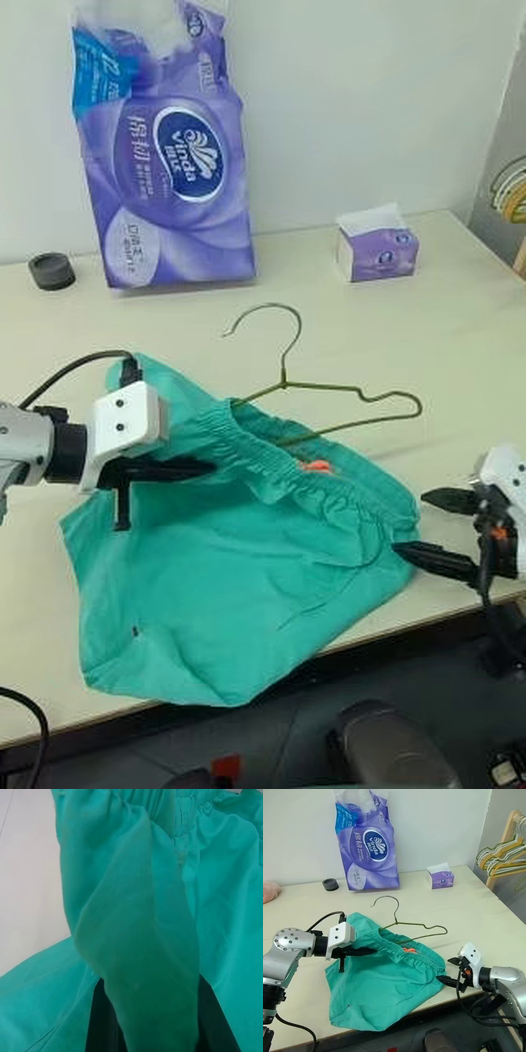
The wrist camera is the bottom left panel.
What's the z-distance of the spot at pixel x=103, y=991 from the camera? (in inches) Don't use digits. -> Three inches.
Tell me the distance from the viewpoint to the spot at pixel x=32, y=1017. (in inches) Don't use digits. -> Six inches.
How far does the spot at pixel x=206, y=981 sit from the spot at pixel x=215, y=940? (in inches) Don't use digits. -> Two inches.
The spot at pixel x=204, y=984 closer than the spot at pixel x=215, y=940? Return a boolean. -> True
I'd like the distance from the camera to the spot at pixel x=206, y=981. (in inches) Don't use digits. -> Three inches.
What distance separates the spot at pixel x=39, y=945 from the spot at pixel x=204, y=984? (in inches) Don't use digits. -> Seven inches.
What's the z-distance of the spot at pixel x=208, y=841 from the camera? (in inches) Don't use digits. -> Five inches.
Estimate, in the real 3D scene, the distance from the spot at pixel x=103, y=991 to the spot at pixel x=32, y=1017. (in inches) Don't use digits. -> Four inches.
